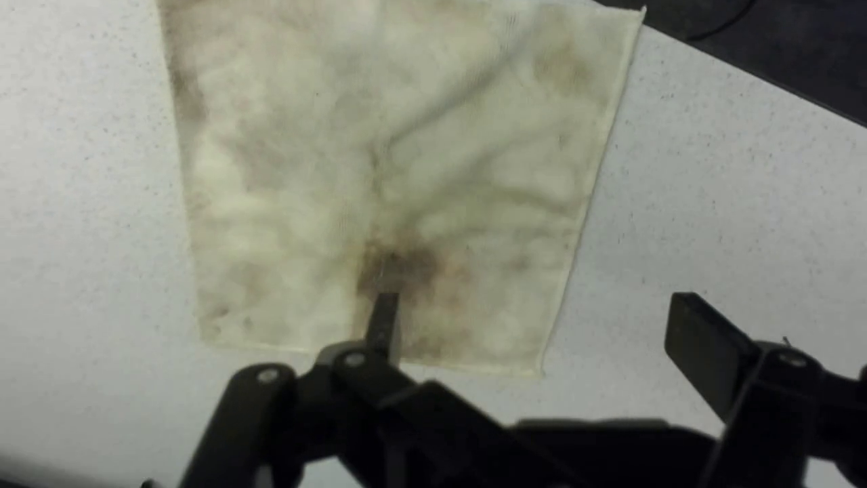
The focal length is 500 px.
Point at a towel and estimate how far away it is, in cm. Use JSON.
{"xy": [406, 163], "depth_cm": 35.0}
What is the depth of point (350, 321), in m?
0.416
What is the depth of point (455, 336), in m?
0.412
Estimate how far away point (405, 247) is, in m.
0.376
